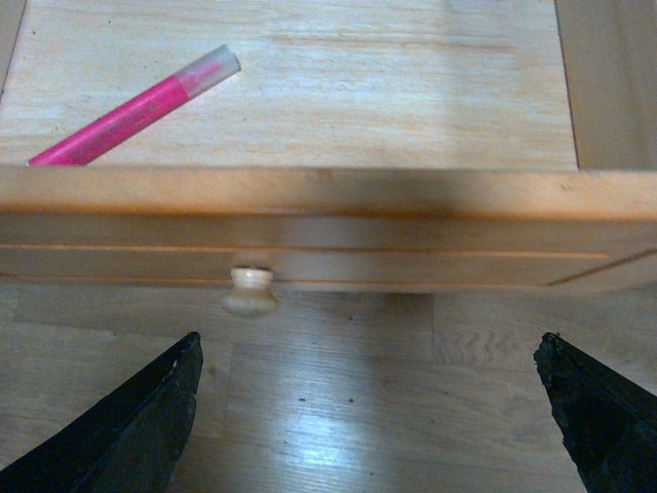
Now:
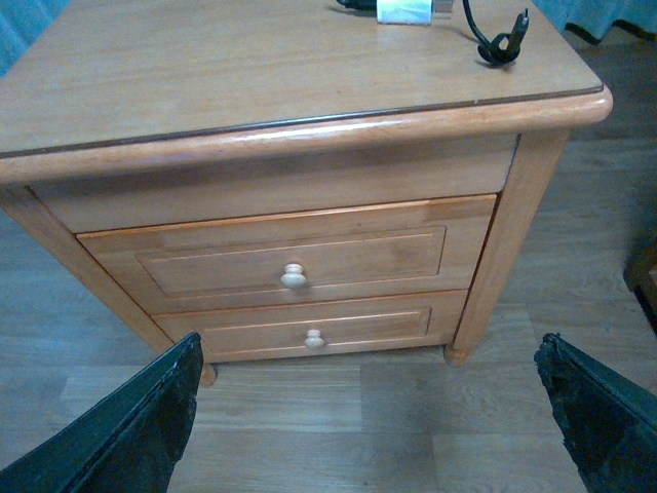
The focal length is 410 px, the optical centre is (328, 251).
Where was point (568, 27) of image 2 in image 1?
out of view
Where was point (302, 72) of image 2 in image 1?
out of view
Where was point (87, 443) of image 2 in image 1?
on the gripper
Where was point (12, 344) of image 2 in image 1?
out of view
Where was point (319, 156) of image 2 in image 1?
out of view
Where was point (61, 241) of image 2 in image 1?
out of view
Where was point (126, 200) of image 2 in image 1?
out of view
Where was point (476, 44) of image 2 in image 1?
out of view
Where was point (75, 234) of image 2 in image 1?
out of view
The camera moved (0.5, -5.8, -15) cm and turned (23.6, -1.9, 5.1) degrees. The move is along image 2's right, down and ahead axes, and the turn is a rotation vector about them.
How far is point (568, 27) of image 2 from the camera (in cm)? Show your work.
Match in image 1: out of view, so can't triangulate
Depth by eye ≈ 120.6 cm
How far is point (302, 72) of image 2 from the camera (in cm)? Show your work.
Match in image 1: out of view, so can't triangulate
Depth by eye ≈ 31.4 cm
